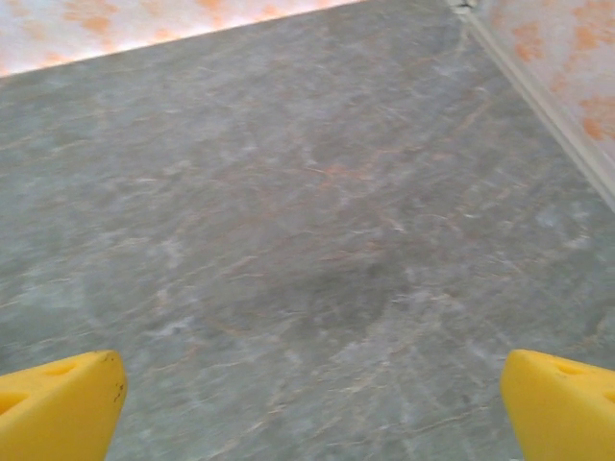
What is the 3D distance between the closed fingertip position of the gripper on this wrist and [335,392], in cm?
16.8

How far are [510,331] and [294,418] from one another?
0.157 meters

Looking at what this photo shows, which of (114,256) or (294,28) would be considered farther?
(294,28)

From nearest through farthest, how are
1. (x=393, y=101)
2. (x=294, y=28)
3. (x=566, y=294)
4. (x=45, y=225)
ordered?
(x=566, y=294)
(x=45, y=225)
(x=393, y=101)
(x=294, y=28)

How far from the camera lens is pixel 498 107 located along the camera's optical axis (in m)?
0.366

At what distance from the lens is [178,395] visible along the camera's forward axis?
0.823 ft

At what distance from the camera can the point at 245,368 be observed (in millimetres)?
256

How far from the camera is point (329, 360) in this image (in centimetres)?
25.5

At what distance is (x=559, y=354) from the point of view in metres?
0.246

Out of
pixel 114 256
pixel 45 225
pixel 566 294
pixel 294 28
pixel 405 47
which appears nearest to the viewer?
pixel 566 294

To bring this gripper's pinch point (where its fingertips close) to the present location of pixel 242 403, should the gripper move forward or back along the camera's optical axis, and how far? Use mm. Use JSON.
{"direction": "forward", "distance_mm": 152}

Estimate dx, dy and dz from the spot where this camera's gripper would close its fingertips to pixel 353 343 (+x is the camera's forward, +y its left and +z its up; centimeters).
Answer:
(16.6, -2.8, -4.5)

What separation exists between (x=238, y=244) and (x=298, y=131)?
0.435ft

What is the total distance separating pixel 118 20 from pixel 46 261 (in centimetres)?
32.1

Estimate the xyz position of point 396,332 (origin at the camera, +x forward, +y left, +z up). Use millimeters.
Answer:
(261, -59, -73)

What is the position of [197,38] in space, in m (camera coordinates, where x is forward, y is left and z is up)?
(0.465, 0.142, 0.235)

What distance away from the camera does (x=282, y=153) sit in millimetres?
356

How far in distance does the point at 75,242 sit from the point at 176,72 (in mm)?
228

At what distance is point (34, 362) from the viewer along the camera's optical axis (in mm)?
270

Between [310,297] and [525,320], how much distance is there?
15.1cm

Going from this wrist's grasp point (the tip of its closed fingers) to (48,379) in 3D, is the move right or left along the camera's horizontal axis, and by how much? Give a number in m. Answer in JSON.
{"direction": "left", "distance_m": 0.054}

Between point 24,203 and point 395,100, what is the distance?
0.371 metres

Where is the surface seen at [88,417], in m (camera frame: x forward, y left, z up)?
(0.081, 0.048, -0.041)

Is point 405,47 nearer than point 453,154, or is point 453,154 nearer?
point 453,154

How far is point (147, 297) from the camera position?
289 millimetres

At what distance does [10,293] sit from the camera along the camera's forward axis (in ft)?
0.986
